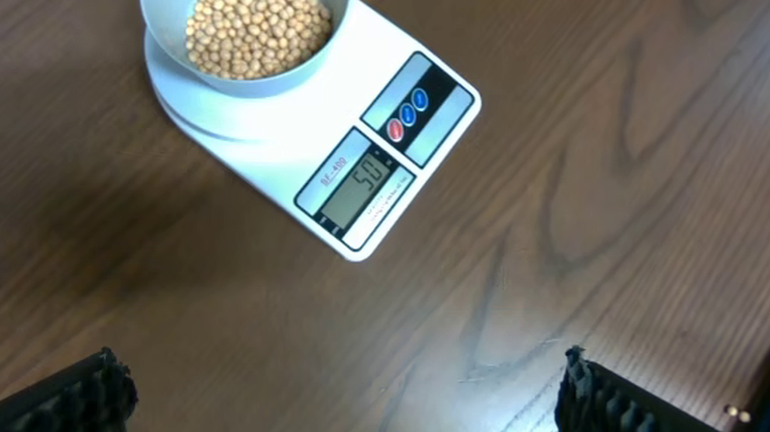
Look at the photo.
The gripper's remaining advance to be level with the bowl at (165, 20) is 22.3 cm.
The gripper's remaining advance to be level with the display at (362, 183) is 21.7 cm.
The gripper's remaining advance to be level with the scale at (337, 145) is 22.8 cm.
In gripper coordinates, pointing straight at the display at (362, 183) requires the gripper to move down.
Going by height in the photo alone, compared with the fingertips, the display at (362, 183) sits higher.
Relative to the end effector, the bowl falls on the left.
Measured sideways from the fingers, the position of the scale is 0.7 cm left.
